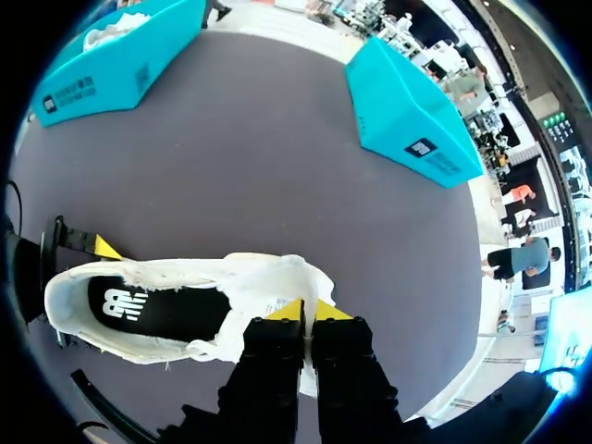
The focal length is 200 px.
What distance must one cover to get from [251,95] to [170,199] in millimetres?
210

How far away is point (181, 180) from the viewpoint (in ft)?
0.641

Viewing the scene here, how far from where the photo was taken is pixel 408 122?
0.826 feet

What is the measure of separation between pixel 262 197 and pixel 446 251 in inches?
17.77

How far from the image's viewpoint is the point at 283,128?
10.67 inches

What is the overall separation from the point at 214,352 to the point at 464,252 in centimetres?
66.9

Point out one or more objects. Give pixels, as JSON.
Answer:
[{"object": "raised white tongue", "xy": [294, 278]}]

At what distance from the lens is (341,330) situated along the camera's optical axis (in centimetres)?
8.0

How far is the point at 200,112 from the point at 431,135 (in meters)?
0.383

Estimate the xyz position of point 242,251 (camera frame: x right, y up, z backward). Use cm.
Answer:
(-7.6, -2.7, -21.3)

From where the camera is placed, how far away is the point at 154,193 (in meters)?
0.177

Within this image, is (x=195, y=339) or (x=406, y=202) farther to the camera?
(x=406, y=202)

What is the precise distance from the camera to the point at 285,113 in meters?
0.279

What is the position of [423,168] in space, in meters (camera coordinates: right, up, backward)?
(0.268, 0.138, -0.387)

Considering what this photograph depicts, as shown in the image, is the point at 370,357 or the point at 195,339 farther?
the point at 195,339

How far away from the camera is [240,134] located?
0.785 ft

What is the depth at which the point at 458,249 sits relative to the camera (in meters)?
0.444

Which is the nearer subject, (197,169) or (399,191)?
(197,169)
